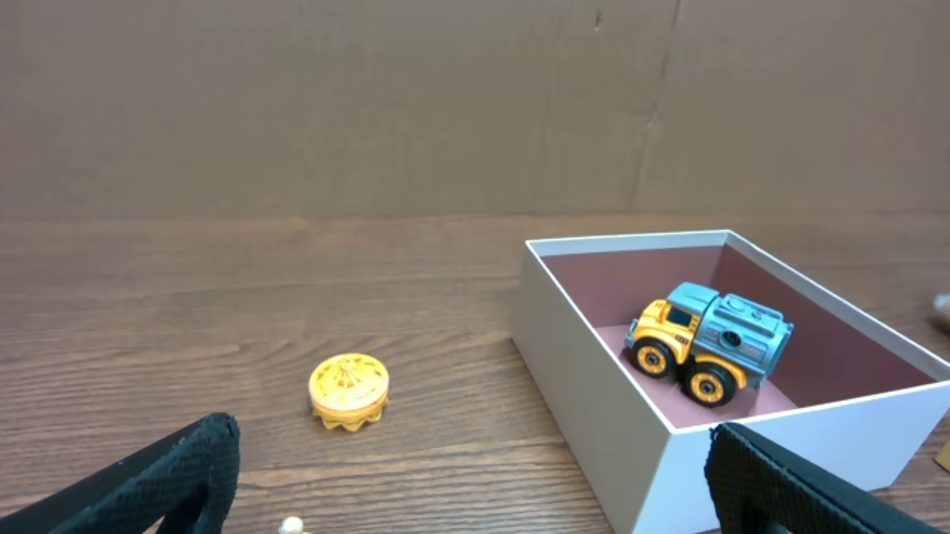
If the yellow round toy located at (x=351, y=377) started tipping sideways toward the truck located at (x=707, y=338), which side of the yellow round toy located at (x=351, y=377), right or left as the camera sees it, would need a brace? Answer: right
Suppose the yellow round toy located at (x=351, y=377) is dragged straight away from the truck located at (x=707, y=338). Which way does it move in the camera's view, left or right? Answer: left
